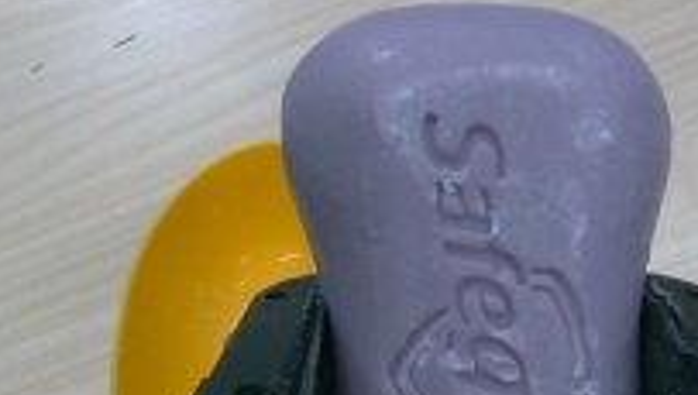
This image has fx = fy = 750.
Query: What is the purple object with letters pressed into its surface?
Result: A bar of soap
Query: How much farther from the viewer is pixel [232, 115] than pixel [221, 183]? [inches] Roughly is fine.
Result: Pixel [232, 115] sits 3 in further back.
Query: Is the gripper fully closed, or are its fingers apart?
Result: Fingers apart, around an object
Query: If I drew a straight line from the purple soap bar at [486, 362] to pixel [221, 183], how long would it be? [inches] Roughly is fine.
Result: Looks like 5 in.
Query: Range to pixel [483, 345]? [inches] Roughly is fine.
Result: Maybe 3 in.
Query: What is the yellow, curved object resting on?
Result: A light wood-grain surface
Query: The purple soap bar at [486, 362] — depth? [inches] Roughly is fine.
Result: It's about 3 in away.
